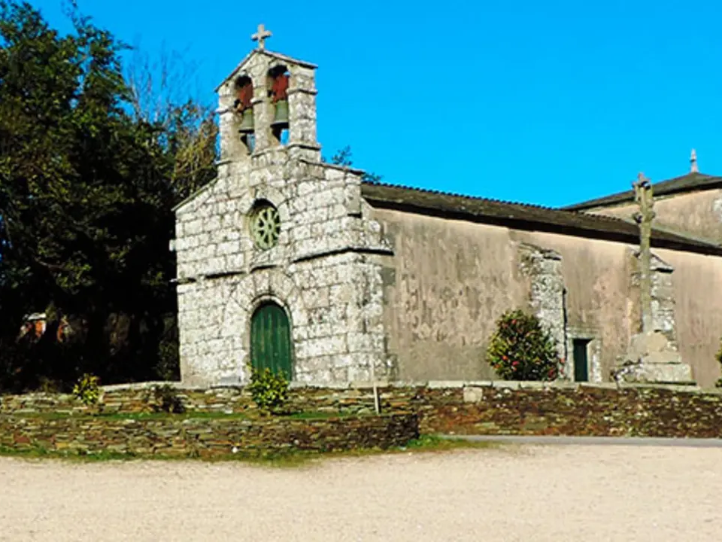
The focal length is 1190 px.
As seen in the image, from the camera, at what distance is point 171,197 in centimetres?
3292

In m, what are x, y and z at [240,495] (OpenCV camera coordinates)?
(-1.33, 2.47, 13.15)

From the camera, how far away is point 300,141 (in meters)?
25.6

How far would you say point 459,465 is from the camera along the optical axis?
15616 mm

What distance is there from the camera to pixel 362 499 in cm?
1295

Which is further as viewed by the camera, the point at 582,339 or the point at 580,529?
the point at 582,339

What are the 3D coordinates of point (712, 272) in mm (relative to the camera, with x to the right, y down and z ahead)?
(9642, 31, 32551)

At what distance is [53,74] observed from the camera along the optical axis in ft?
95.3

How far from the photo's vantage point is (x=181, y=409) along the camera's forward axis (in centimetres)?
2042

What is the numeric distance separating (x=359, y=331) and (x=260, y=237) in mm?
3957

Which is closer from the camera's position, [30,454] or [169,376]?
[30,454]

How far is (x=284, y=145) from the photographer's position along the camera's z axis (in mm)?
26011

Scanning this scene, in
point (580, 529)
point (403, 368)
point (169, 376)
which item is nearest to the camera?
point (580, 529)

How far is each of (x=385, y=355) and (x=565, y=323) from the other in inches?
218

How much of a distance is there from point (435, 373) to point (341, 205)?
4.04 metres

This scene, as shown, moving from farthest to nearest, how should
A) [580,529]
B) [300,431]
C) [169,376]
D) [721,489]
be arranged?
[169,376]
[300,431]
[721,489]
[580,529]

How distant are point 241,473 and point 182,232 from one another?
14433mm

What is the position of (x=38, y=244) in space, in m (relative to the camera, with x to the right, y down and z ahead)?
(-7.66, -0.63, 28.44)

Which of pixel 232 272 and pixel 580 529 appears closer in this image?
pixel 580 529

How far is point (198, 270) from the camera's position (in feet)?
92.3

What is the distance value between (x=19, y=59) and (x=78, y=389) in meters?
11.9

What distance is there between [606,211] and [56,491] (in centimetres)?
2595

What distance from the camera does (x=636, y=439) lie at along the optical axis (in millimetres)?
19561
